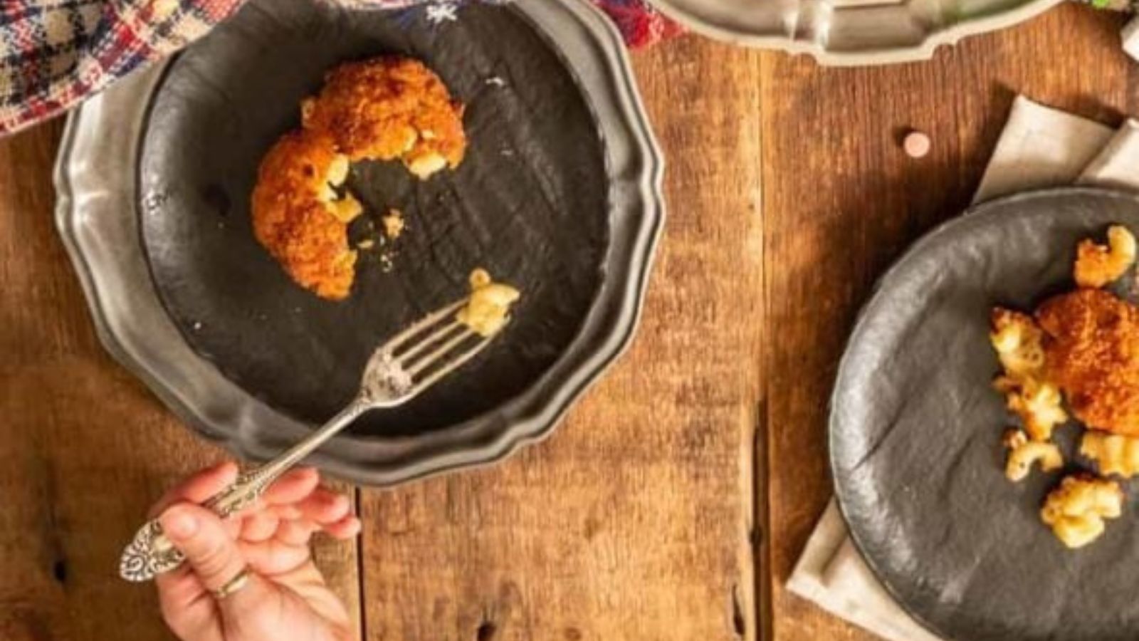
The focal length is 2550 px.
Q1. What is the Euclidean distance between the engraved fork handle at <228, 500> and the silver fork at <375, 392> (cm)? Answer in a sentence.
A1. The estimated distance from the silver fork at <375, 392> to the engraved fork handle at <228, 500> is 8 cm.

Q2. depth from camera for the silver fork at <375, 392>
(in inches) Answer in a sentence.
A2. From the viewpoint of this photo, the silver fork at <375, 392> is 43 in away.

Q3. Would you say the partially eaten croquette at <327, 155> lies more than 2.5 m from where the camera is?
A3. no

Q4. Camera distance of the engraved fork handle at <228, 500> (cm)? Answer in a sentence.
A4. The engraved fork handle at <228, 500> lies at roughly 107 cm from the camera.

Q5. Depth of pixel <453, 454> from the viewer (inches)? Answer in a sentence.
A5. The distance between the lens and pixel <453, 454> is 44 in.

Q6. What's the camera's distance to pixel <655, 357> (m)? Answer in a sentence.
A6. From the lens, pixel <655, 357> is about 1.14 m away.

